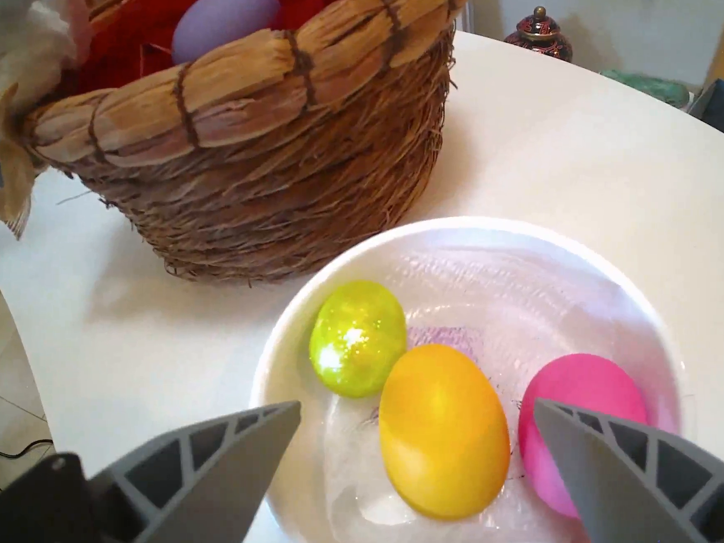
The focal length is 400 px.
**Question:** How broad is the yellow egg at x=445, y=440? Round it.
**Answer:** 4 cm

